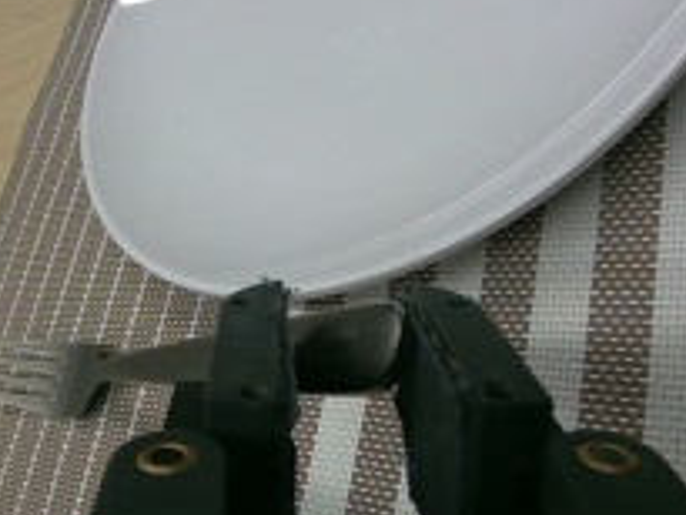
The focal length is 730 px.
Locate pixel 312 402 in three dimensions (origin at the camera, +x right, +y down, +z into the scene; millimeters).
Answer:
(-7, 34, 169)

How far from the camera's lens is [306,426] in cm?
16.8

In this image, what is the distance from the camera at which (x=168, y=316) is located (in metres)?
0.207

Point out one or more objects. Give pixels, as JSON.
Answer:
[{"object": "fork", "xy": [125, 366]}]

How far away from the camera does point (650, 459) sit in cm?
7.1

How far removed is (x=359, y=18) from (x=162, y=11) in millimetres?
86

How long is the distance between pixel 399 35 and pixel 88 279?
12.3cm

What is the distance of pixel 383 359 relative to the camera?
94mm

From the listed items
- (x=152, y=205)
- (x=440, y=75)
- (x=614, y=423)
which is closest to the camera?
(x=614, y=423)

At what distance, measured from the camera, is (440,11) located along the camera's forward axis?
19.4 cm

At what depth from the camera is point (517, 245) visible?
0.528ft

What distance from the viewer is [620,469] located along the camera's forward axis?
6.9 centimetres

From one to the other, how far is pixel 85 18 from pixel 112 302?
0.153 meters

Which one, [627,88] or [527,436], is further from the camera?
[627,88]

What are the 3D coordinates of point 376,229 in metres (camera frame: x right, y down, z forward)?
(0.007, -0.006, 0.166)

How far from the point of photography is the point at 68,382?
0.210 metres

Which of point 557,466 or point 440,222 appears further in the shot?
point 440,222

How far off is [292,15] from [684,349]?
0.150 meters
